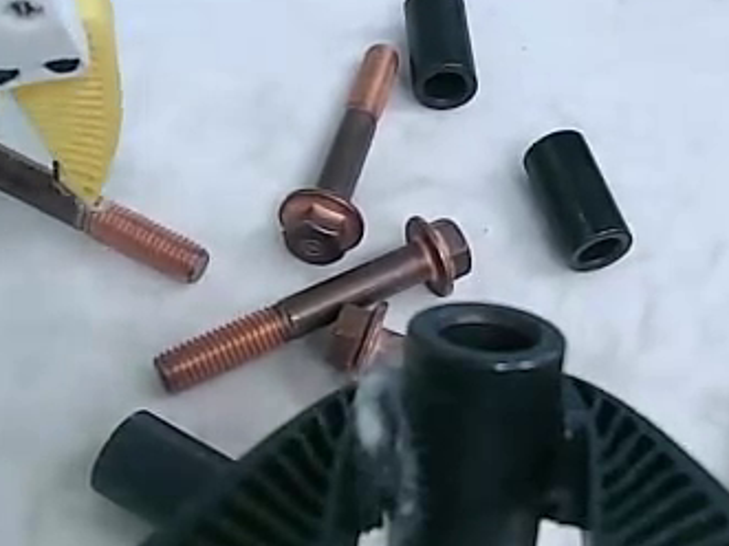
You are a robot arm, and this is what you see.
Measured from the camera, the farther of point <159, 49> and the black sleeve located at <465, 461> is point <159, 49>.
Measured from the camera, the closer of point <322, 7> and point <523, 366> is point <523, 366>.
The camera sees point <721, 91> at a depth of three hundred two millimetres.
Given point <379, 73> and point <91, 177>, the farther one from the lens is point <379, 73>.
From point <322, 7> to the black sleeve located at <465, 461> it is two hundred seventeen millimetres.
